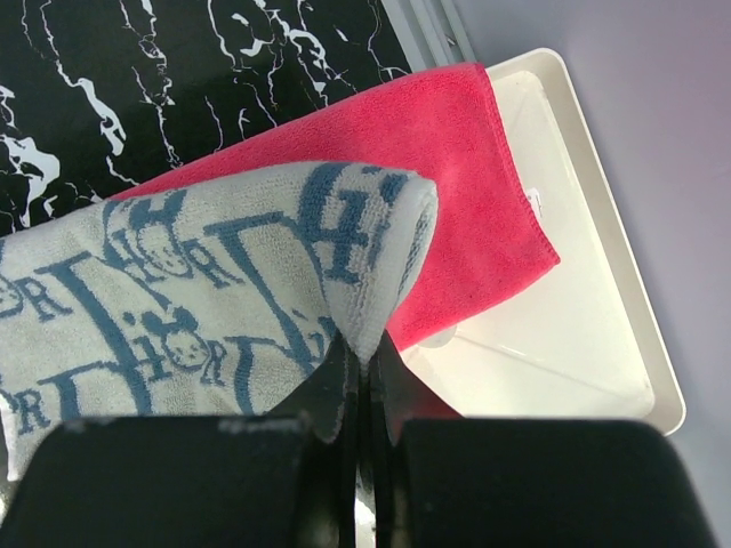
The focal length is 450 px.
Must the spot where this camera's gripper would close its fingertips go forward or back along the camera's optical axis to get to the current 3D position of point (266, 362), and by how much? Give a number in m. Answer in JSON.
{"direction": "forward", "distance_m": 0.037}

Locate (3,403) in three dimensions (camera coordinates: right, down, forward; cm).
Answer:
(-19.0, 6.5, 22.9)

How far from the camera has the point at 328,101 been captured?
314mm

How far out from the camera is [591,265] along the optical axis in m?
0.33

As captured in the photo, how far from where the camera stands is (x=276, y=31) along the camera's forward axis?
30.5 centimetres

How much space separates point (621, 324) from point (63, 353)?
1.194 feet

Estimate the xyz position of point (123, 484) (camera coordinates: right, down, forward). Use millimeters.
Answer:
(-17, 14, 31)

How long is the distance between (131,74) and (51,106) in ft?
0.18

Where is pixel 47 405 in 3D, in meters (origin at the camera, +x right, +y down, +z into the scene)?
(-0.169, 0.066, 0.231)

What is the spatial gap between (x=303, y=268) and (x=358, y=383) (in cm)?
5.9

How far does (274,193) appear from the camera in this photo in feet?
0.47

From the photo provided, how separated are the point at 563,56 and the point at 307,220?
248 millimetres

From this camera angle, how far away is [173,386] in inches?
8.52

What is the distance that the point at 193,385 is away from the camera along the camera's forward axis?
21.1 centimetres

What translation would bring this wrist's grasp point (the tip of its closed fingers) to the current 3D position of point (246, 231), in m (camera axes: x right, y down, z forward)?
(-0.041, -0.036, 0.007)

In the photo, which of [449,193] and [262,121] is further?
[262,121]

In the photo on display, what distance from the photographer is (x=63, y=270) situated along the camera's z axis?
209mm

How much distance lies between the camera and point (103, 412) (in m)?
0.23

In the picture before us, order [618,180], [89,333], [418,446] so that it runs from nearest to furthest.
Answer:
[418,446], [89,333], [618,180]

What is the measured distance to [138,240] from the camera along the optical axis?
7.26 inches

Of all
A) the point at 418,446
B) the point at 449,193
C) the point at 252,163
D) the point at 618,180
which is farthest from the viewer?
the point at 618,180

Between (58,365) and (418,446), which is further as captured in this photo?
(58,365)

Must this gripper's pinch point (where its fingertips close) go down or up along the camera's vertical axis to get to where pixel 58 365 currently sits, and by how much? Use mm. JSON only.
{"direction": "down", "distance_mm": 25}

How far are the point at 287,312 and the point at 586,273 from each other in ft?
0.82

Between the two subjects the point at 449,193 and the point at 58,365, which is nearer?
the point at 58,365

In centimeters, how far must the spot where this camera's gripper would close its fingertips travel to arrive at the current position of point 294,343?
3.7

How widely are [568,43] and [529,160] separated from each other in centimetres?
7.5
